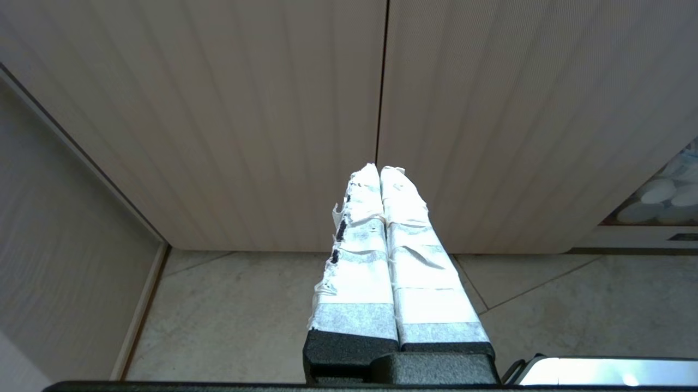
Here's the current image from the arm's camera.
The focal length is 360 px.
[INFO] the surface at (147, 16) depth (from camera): 336 mm
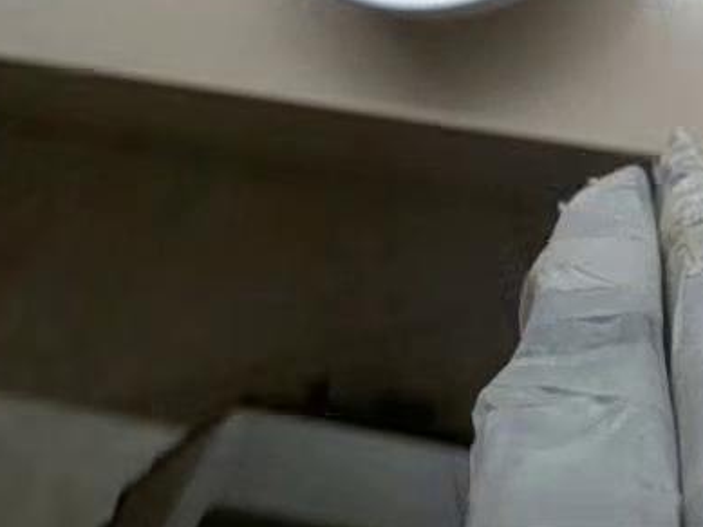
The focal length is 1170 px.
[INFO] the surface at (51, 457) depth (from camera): 1449 mm
